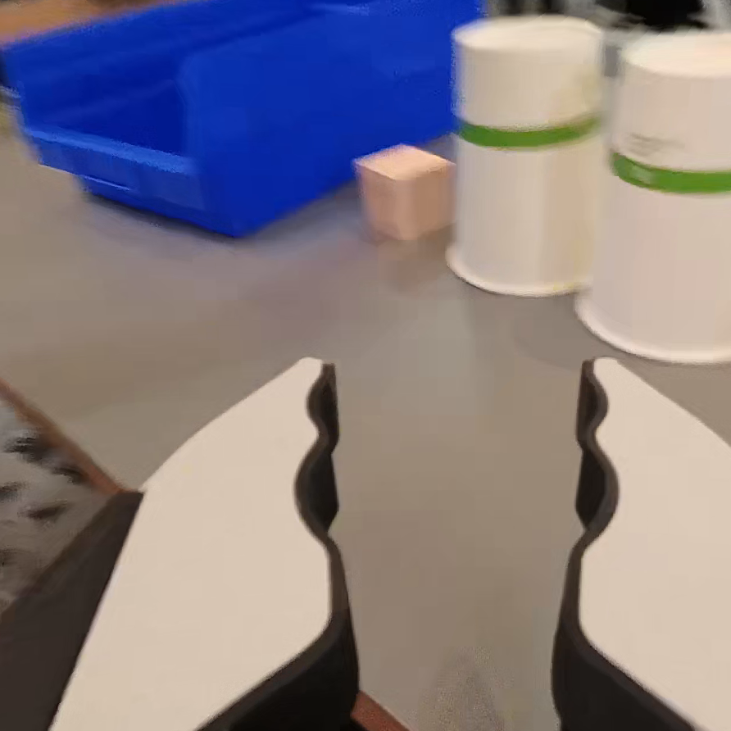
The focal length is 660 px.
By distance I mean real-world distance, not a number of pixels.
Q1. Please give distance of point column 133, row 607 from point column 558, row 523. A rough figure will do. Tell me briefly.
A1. About 16 cm, straight-line.

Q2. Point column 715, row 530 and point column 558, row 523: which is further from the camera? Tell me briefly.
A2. point column 558, row 523

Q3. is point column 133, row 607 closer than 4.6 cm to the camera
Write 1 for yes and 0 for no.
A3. 0

